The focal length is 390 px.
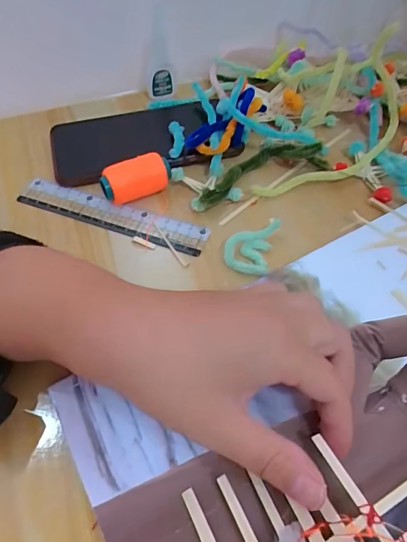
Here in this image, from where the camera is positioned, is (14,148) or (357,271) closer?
(357,271)

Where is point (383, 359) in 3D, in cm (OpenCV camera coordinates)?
(11.1, 5.4, 23.7)

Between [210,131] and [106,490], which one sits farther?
[210,131]

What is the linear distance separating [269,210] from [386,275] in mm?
104

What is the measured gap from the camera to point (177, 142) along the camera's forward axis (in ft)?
1.093

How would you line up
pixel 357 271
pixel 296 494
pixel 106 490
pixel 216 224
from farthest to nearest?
pixel 216 224 → pixel 357 271 → pixel 106 490 → pixel 296 494

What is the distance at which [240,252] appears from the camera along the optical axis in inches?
11.22

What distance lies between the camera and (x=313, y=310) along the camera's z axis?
8.49 inches

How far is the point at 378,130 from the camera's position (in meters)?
0.368

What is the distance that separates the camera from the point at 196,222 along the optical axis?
12.05 inches

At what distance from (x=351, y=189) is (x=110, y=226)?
200mm

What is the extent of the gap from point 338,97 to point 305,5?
4.52 inches

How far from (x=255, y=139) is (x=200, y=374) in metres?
0.260

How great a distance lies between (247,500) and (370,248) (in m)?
0.189

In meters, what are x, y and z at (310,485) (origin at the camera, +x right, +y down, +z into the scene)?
(0.046, 0.093, 0.168)

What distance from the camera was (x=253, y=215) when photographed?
0.317 metres

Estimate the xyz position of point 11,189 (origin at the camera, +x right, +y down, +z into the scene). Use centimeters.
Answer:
(-18.9, -8.0, 38.2)

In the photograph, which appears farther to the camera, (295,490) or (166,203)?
(166,203)

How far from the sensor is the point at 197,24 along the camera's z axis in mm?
334

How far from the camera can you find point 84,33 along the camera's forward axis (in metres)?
0.366

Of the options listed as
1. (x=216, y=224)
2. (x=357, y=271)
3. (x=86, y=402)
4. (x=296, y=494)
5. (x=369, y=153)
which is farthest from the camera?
(x=369, y=153)

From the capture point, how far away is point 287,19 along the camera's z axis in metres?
0.423

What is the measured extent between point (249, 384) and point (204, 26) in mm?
316
